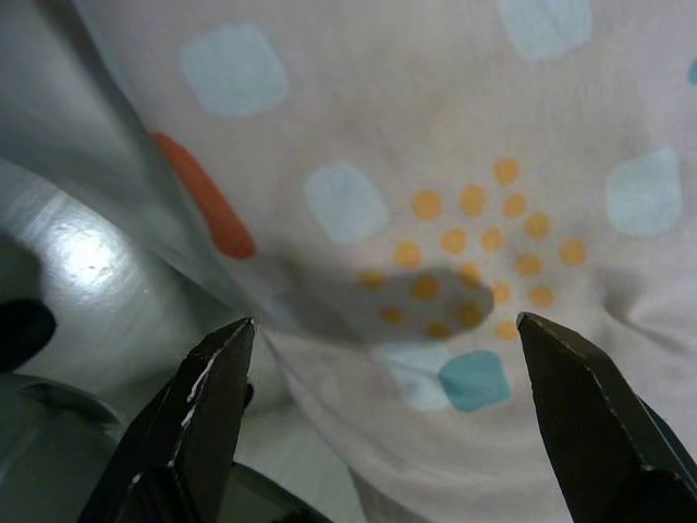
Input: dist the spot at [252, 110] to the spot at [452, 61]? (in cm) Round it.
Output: Approximately 4 cm
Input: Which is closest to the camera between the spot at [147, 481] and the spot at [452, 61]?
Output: The spot at [147, 481]
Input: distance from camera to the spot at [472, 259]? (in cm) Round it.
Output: Approximately 11 cm
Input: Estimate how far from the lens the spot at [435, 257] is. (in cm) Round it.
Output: Approximately 11 cm
